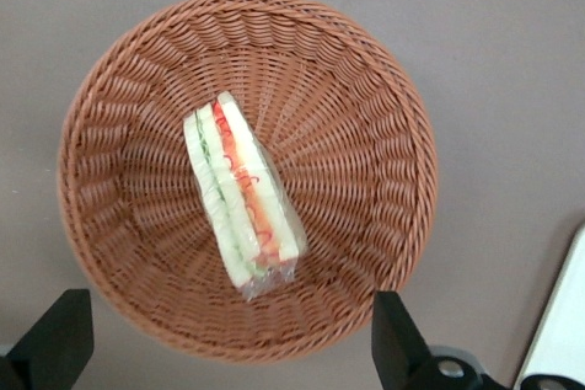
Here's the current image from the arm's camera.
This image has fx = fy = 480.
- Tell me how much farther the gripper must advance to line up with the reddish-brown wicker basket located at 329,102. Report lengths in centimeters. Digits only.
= 24.7
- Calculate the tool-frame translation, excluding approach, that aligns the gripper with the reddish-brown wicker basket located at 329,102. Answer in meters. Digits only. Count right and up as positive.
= +0.063, +0.048
